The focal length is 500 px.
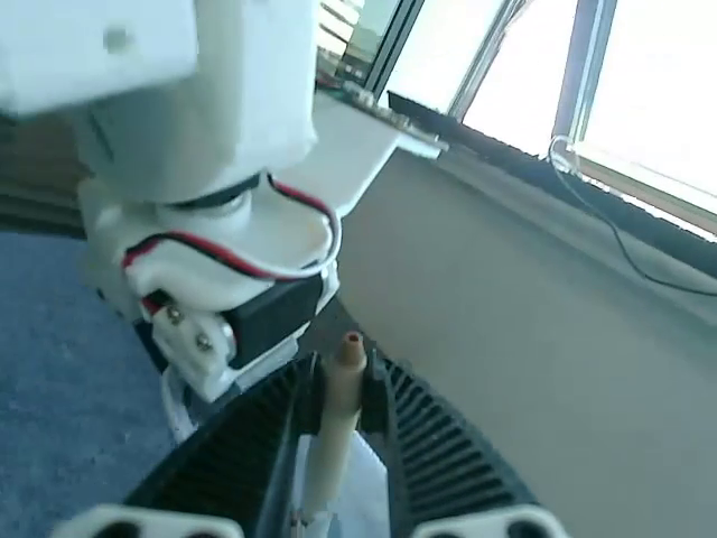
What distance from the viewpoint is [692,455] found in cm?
38.5

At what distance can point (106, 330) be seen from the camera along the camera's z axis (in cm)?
46.0

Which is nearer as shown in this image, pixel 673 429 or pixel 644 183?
pixel 673 429

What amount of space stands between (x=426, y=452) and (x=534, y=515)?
0.023 metres

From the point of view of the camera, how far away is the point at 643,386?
412mm

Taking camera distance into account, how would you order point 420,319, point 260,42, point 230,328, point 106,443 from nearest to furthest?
point 260,42 < point 230,328 < point 106,443 < point 420,319

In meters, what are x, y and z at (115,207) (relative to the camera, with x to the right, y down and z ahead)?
(-0.063, -0.015, 0.124)

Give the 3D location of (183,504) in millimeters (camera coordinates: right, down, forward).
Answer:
(-29, 36, 79)

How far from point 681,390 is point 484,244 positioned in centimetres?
21.5

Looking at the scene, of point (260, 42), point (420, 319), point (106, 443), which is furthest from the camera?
point (420, 319)

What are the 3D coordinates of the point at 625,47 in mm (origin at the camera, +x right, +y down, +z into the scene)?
(360, -316, 722)

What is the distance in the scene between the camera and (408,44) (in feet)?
2.251

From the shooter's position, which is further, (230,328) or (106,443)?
(106,443)

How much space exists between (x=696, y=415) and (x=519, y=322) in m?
0.160

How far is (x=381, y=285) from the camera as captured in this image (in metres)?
0.622

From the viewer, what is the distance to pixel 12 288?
0.449 meters

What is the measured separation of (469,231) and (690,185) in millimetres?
353

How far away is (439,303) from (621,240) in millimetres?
206

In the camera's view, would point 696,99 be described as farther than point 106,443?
Yes

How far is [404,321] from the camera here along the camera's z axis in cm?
59.1

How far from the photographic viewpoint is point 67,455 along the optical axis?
328mm

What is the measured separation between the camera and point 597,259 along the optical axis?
1.397 ft

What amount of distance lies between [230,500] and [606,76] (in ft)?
2.683
